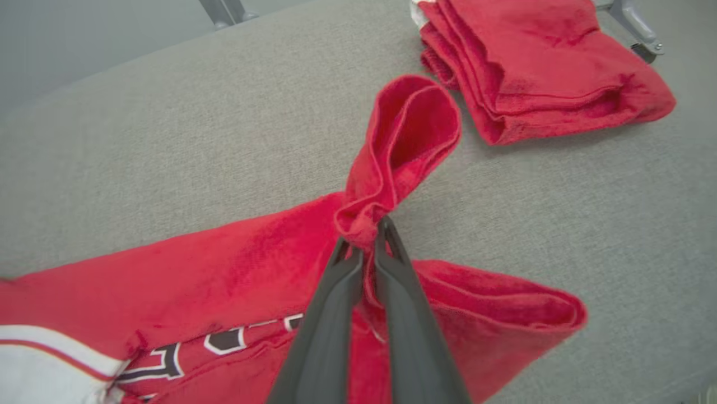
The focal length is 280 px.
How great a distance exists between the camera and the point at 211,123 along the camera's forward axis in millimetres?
255

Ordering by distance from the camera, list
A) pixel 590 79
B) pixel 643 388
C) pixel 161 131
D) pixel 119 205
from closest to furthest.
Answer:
pixel 643 388, pixel 590 79, pixel 119 205, pixel 161 131

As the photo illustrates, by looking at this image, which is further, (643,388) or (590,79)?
(590,79)

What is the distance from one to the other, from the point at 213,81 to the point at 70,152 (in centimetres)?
15.9

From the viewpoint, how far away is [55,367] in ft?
0.53

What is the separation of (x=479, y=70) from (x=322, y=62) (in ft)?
0.50

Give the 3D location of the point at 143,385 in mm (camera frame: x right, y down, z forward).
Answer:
(-131, 113, 163)

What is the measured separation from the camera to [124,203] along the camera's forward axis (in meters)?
0.23

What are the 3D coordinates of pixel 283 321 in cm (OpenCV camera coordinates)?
(-4.5, 7.4, 16.7)

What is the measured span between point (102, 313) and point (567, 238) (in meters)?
0.31

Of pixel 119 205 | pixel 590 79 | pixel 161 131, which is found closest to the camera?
pixel 590 79

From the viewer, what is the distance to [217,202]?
218 mm

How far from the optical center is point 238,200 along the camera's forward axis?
21.7cm

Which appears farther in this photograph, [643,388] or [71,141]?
[71,141]

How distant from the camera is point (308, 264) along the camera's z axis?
0.18 m

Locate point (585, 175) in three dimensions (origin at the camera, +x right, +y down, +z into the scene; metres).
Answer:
(0.167, -0.018, 0.199)

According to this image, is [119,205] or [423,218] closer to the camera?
[423,218]

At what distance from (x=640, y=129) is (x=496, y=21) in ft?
0.47

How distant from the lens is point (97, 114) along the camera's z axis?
28.7 cm

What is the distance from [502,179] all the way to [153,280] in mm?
254

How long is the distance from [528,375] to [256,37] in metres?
0.40

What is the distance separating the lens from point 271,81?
27.2cm

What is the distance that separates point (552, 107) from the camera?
189 millimetres
